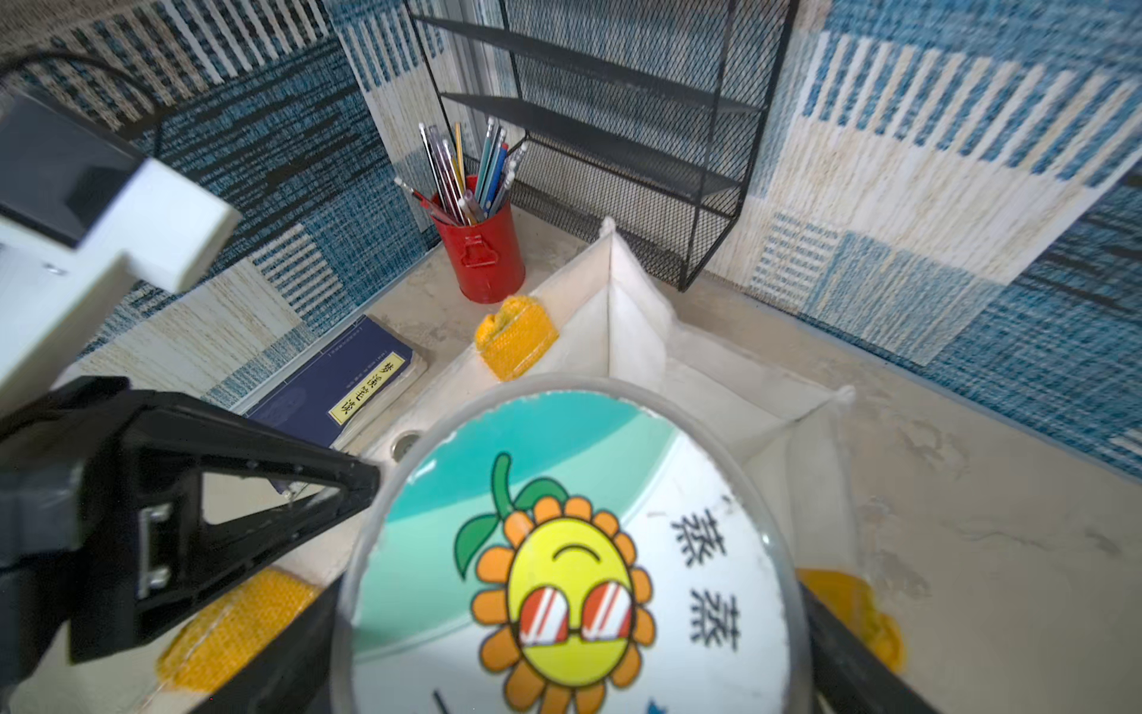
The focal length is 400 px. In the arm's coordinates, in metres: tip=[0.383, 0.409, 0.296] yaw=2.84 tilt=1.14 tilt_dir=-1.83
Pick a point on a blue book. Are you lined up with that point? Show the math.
Blue book: pixel (352, 384)
Going straight down, the gripper lands at: (567, 582)
Error right in the image ≈ -0.272 m
Error up in the image ≈ 0.244 m
Image right, in the arm's axes = (cos(yaw), sin(yaw)) = (cos(2.84), sin(2.84)) = (-0.955, 0.297)
Image up, in the arm's axes = (-sin(yaw), cos(yaw)) = (-0.297, -0.955)
Move = error right · image right + error up · image up = -0.272 · (-0.955, 0.297) + 0.244 · (-0.297, -0.955) = (0.187, -0.314) m
Goal = tip + move = (0.383, 0.409) + (0.187, -0.314) = (0.570, 0.095) m
Distance to move = √(0.187² + (-0.314)²) = 0.365 m
Lined up (within 0.02 m)? 0.365 ≥ 0.02, so no
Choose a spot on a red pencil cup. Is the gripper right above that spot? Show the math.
Red pencil cup: pixel (481, 252)
Going straight down, the gripper lands at: (567, 582)
Error right in the image ≈ -0.119 m
Error up in the image ≈ 0.365 m
Image right, in the arm's axes = (cos(yaw), sin(yaw)) = (cos(2.84), sin(2.84)) = (-0.955, 0.297)
Image up, in the arm's axes = (-sin(yaw), cos(yaw)) = (-0.297, -0.955)
Move = error right · image right + error up · image up = -0.119 · (-0.955, 0.297) + 0.365 · (-0.297, -0.955) = (0.005, -0.384) m
Goal = tip + move = (0.383, 0.409) + (0.005, -0.384) = (0.388, 0.025) m
Distance to move = √(0.005² + (-0.384)²) = 0.384 m
Lined up (within 0.02 m)? 0.384 ≥ 0.02, so no
